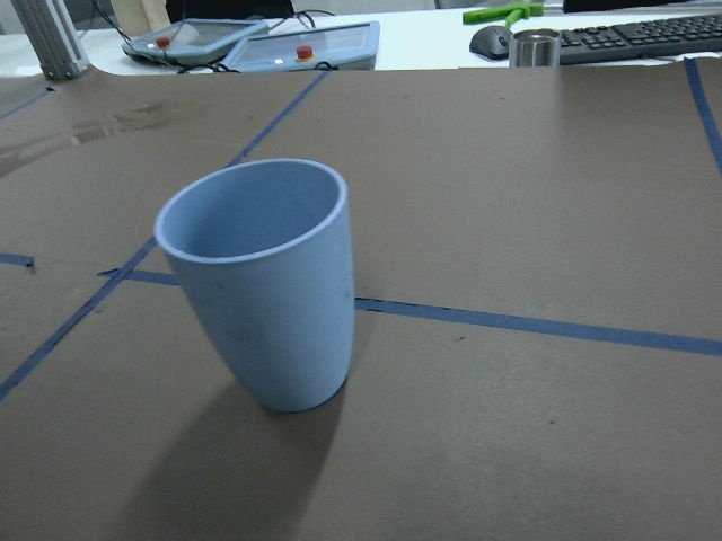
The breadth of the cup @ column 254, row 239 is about 6.9 cm.
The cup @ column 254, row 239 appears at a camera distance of 26.0 cm.
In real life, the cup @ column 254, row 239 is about 11.8 cm long.
